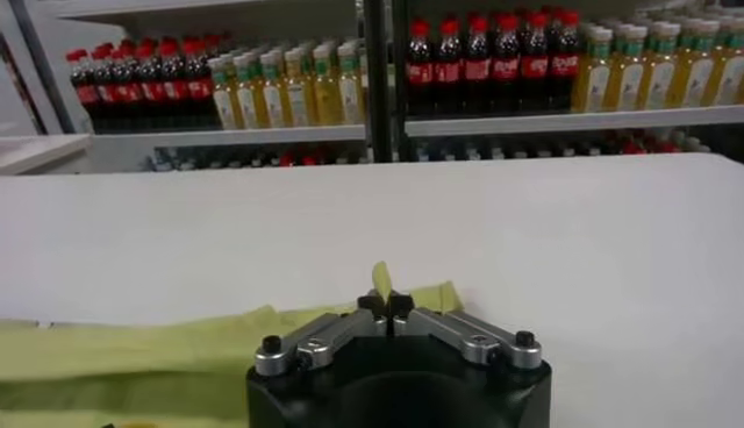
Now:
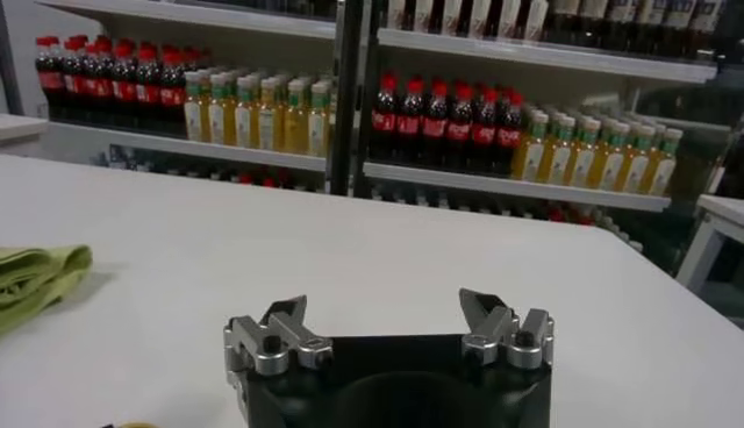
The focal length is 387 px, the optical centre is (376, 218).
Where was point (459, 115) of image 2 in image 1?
[505, 50]
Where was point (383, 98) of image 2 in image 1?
[416, 47]
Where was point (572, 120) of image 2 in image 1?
[643, 29]
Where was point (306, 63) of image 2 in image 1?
[329, 27]
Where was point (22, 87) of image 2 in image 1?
[68, 106]
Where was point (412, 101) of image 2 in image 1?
[448, 45]
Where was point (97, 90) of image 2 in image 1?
[129, 95]
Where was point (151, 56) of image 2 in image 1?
[173, 50]
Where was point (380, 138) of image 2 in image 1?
[419, 93]
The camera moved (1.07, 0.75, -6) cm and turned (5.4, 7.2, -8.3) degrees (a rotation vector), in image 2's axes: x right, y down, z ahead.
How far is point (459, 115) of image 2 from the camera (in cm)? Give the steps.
In image 1: (505, 50)
Lens distortion: small
With the camera's turn undone = (505, 50) rotated by (-5.4, -7.2, 8.3) degrees = (468, 112)
Shift in x = 468 − 459 = 9 px, too small to triangulate
Depth ≈ 106.3 cm
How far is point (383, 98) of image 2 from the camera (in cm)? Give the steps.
In image 1: (416, 47)
Lens distortion: small
With the camera's turn undone = (416, 47) rotated by (-5.4, -7.2, 8.3) degrees = (387, 94)
Shift in x = 387 − 383 = 4 px, too small to triangulate
Depth ≈ 105.4 cm
